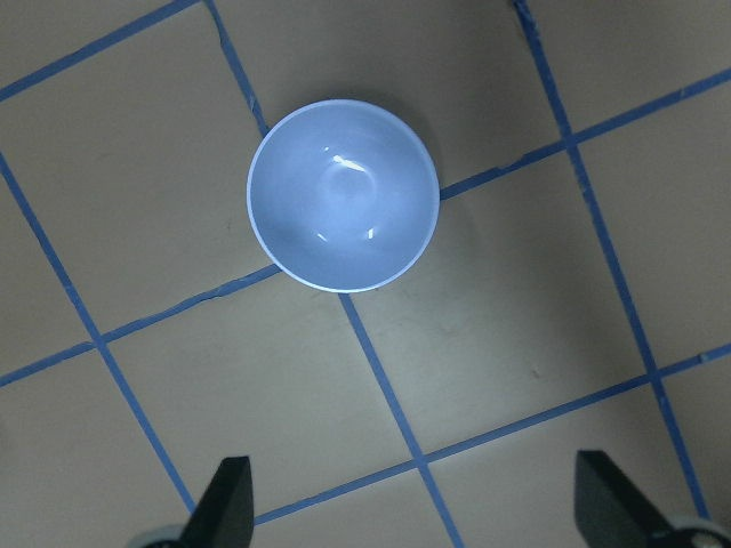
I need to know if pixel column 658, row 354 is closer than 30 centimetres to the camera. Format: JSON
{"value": false}

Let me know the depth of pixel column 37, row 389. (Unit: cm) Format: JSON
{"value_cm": 53.1}

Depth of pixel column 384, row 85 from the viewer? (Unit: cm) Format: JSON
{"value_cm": 46.1}

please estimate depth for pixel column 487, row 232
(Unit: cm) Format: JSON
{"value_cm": 48.4}

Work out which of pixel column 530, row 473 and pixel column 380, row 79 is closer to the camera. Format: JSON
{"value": "pixel column 380, row 79"}

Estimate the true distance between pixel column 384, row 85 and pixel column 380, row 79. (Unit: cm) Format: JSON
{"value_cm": 0.6}

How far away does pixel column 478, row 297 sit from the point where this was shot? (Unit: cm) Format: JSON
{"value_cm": 49.7}

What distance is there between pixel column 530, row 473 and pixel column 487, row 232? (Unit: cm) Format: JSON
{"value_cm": 24.8}

